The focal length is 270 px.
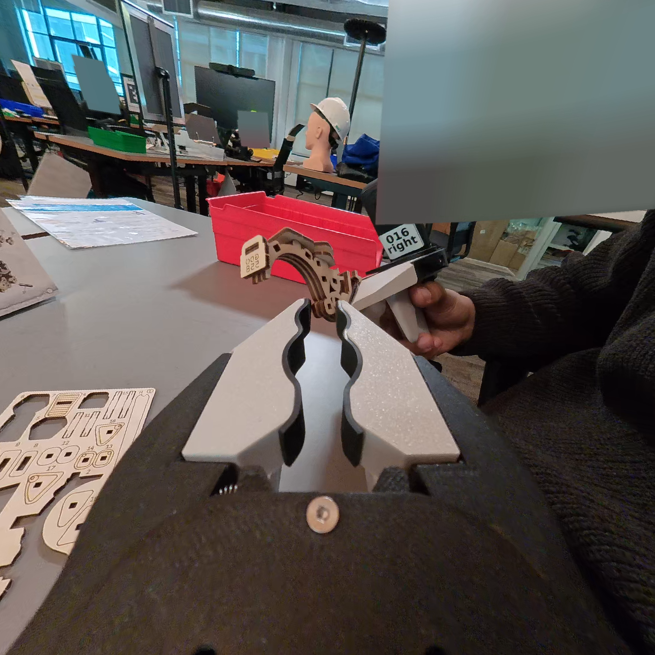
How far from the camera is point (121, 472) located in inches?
2.38

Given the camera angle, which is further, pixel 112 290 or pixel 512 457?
pixel 112 290

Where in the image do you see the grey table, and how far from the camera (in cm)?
(124, 319), 31.1 cm

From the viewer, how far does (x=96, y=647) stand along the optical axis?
37mm

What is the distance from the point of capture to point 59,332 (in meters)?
0.273

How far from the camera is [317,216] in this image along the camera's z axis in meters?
0.603

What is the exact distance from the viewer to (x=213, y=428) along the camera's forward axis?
70 mm

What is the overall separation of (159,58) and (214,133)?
2.724m

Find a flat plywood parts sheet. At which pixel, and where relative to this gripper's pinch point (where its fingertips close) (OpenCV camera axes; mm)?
(63, 446), offset (-175, 94, 30)

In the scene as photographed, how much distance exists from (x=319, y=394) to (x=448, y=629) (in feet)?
0.765

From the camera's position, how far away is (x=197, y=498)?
56 millimetres

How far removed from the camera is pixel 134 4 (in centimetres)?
90.1

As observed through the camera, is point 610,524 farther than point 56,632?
Yes

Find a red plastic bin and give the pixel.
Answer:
(282, 222)

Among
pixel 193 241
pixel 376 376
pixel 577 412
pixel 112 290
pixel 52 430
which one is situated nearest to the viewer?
pixel 376 376

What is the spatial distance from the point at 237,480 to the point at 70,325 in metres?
0.334

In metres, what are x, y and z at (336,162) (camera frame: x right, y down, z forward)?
(0.060, -1.132, 1.883)

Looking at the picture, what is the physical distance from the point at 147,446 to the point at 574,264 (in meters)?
0.442

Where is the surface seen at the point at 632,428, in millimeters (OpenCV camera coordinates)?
(204, 67, 183)

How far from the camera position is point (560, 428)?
0.717 feet
